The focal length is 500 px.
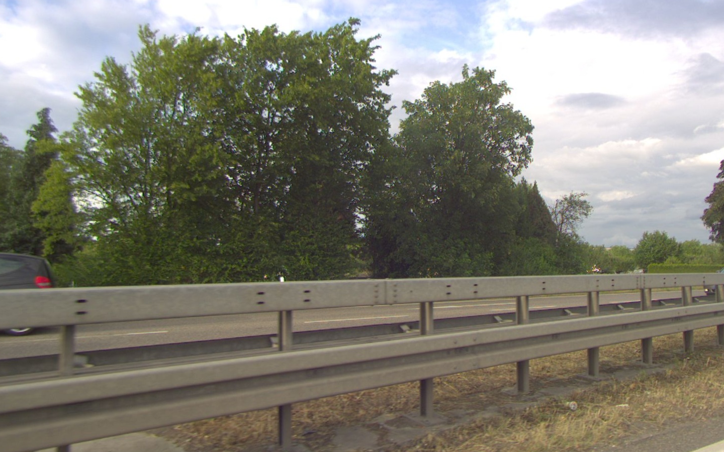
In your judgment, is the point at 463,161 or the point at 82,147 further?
the point at 463,161

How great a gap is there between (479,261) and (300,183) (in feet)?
32.0

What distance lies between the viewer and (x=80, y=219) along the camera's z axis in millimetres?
15884

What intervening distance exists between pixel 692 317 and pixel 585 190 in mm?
21963

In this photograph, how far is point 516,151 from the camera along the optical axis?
80.6 feet

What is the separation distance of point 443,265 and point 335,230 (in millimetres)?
5906

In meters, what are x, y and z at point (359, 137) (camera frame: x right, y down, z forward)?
(-0.09, -3.42, 20.19)

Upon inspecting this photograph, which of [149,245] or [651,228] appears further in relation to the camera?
[651,228]

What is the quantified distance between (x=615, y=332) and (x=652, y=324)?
98cm

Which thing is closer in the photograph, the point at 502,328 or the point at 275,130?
the point at 502,328

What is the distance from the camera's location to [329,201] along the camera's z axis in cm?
2030

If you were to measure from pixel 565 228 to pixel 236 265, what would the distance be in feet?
61.0

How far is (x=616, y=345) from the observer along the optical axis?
7267 mm

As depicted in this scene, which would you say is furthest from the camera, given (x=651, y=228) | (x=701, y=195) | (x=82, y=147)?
(x=651, y=228)

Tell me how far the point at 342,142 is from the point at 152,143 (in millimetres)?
6393

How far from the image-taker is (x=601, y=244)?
7145 centimetres

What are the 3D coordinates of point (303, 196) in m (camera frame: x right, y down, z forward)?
(-2.33, -1.13, 20.08)

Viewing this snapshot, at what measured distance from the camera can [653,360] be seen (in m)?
6.39

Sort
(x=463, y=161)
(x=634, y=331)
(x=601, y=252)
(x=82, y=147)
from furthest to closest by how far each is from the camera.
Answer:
1. (x=601, y=252)
2. (x=463, y=161)
3. (x=82, y=147)
4. (x=634, y=331)

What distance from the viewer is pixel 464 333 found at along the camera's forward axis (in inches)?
157

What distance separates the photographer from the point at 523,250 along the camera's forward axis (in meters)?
25.5

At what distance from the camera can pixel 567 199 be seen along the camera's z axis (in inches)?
1059

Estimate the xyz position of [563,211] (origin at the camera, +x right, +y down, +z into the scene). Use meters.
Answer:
(11.59, -0.81, 28.00)
